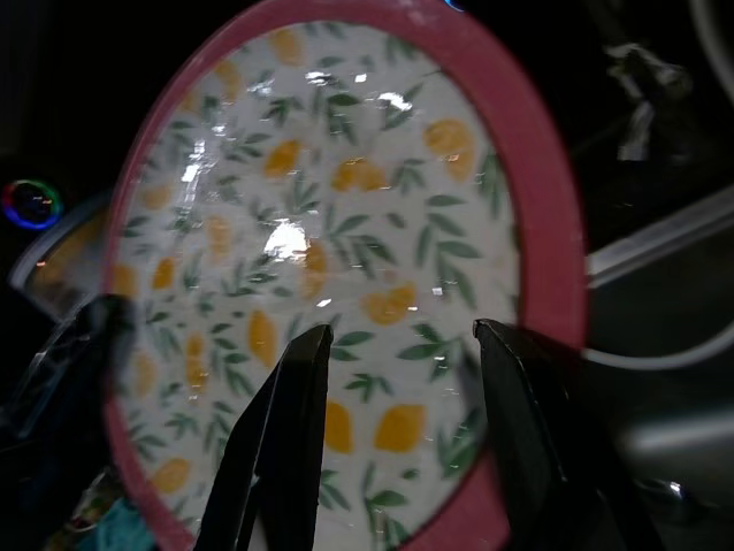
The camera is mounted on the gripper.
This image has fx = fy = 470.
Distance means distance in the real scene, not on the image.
Question: Please compute the straight-line distance between point <232, 86> and point <208, 50>. Roughly is fine.
Answer: Close to 2 cm.

Question: What depth does the camera see point <492, 262> at? Roughly is fine.
Answer: It's roughly 13 cm from the lens.

Question: How far are point <492, 262> and point <253, 228> from each other? Roughly is fine.
Answer: The distance is about 10 cm.

